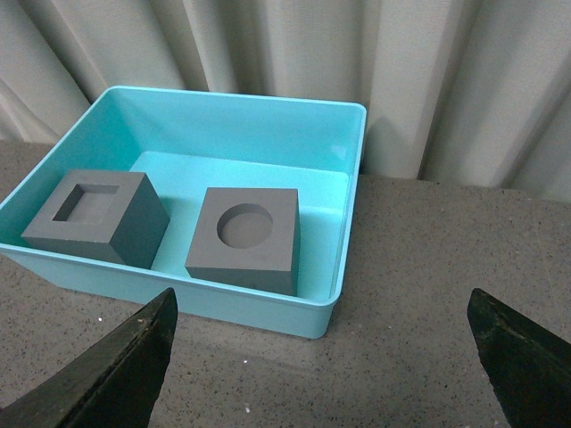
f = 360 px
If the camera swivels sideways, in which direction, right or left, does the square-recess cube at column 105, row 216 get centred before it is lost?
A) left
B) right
A
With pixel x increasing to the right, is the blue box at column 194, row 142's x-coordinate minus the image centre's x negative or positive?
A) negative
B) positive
A
